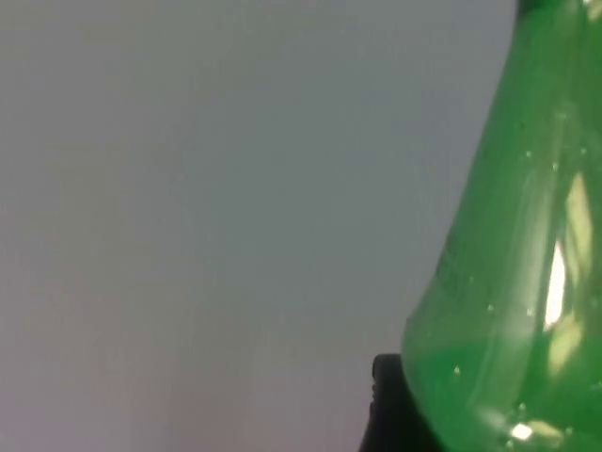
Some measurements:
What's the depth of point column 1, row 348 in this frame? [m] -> Approximately 0.205 m
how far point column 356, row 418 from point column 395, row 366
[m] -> Approximately 0.134 m
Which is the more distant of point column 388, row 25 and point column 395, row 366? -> Point column 388, row 25
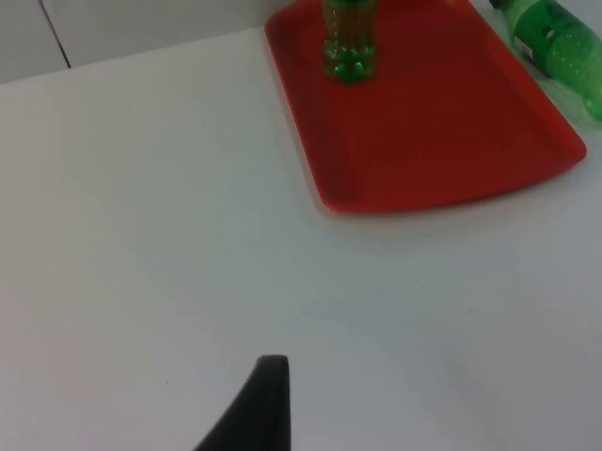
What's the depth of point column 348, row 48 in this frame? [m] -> Approximately 0.629 m
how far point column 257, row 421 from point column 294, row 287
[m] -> Approximately 0.395 m
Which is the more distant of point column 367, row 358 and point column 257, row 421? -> Point column 367, row 358
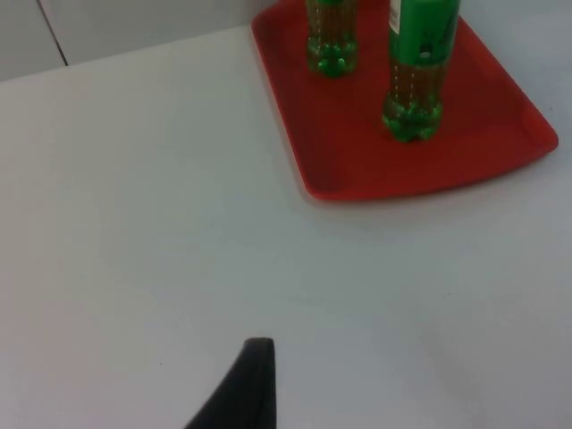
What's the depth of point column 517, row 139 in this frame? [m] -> Approximately 0.562 m
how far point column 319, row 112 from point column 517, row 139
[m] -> Approximately 0.209 m
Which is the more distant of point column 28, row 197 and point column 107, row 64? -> Point column 107, row 64
